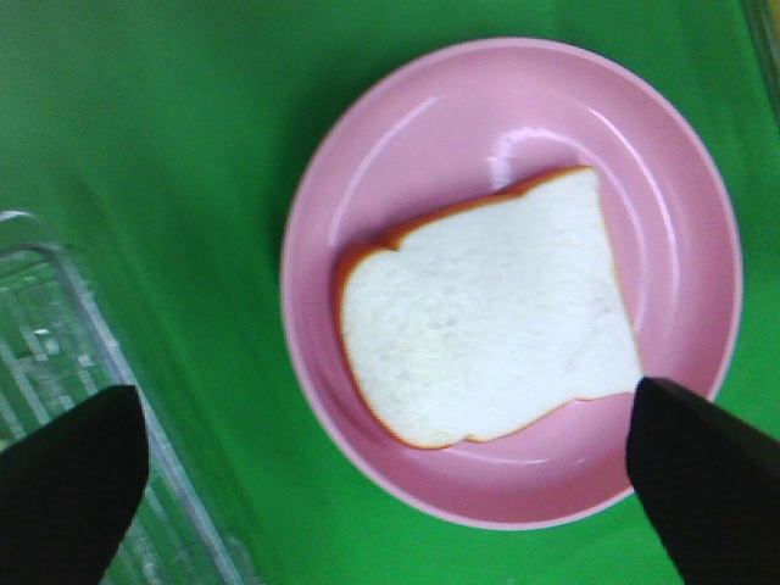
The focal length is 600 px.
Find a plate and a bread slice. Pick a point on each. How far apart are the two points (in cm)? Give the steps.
Plate: at (485, 115), depth ~ 26.8 cm
Bread slice: at (483, 319), depth ~ 25.9 cm
Difference across the image ~ 9.0 cm
Depth difference = 26.8 - 25.9 = 0.9 cm
Straight-line distance = sqrt(difference across the image**2 + depth difference**2) = sqrt(9.0**2 + 0.9**2) = 9.0 cm
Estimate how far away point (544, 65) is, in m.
0.258
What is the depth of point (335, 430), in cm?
24.3
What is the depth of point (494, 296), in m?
0.259
